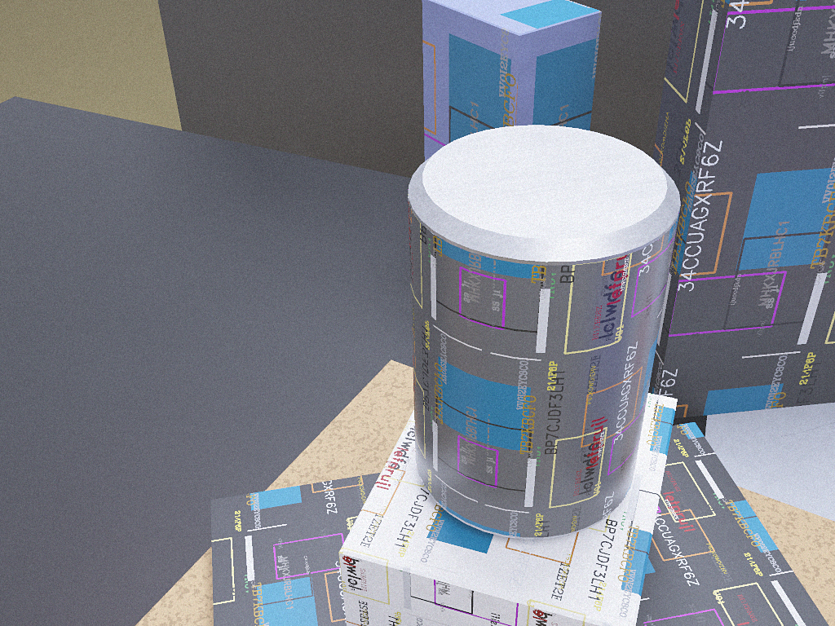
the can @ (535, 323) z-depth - 231mm
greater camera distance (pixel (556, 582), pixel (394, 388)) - pixel (394, 388)
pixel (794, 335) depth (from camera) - 511mm
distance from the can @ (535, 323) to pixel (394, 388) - 246mm
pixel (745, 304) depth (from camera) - 493mm
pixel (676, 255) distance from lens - 478mm
